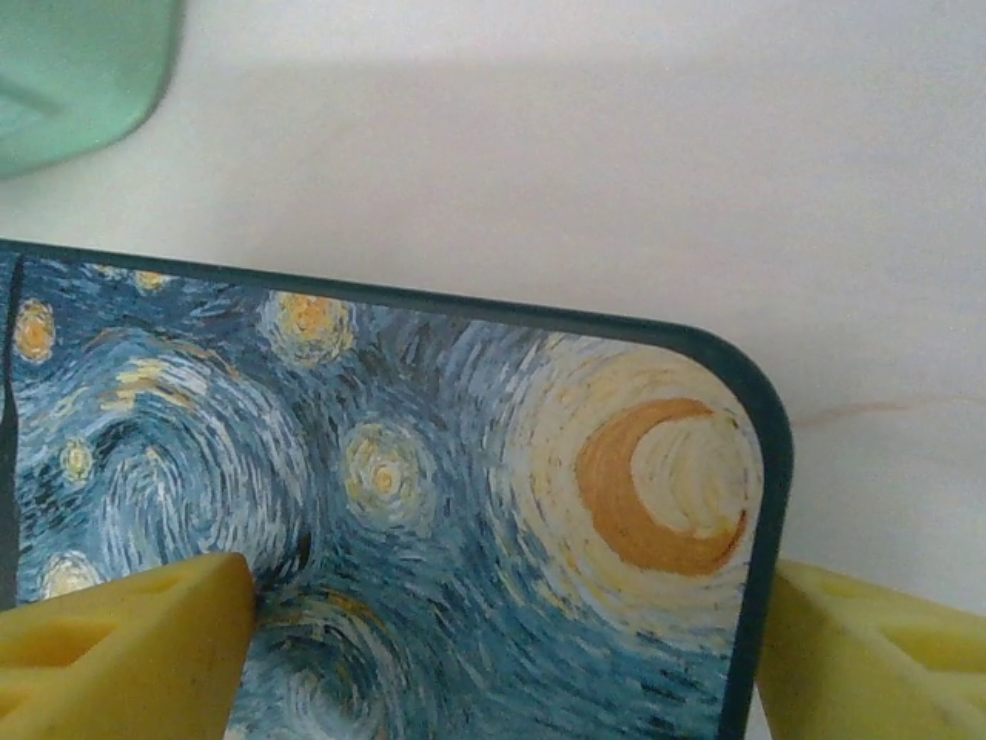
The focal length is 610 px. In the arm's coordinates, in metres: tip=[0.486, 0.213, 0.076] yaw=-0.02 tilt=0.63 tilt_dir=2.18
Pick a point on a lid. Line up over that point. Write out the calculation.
Lid: pixel (462, 509)
Spot straight below the gripper: (498, 587)
Offset right in the image ~ 0.003 m
Offset up in the image ~ 0.016 m
Image right, in the arm's axes = (cos(yaw), sin(yaw)) = (cos(-0.02), sin(-0.02)) = (1.000, -0.020)
Image up, in the arm's axes = (-sin(yaw), cos(yaw)) = (0.020, 1.000)
Move = offset right * image right + offset up * image up = 0.003 * (1.000, -0.020) + 0.016 * (0.020, 1.000) = (0.003, 0.016) m
Goal = tip + move = (0.486, 0.213) + (0.003, 0.016) = (0.489, 0.229) m
Distance to move = sqrt(0.003**2 + 0.016**2) = 0.016 m
Lined up before the move (within 0.02 m)? 0.016 < 0.02, so yes
